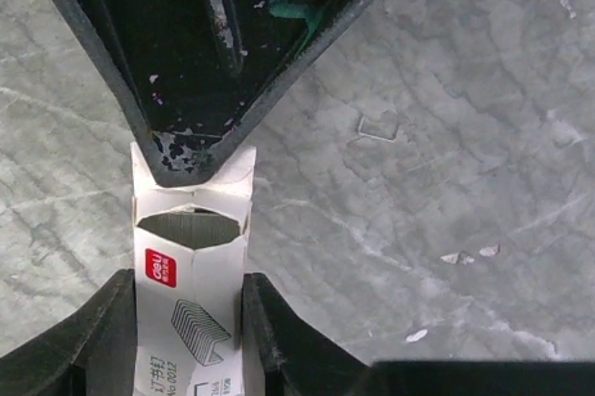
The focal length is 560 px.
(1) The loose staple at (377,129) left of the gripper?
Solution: no
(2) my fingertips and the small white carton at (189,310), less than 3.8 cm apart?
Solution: yes
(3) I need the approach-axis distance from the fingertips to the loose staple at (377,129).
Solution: The along-axis distance from the fingertips to the loose staple at (377,129) works out to 0.049 m.
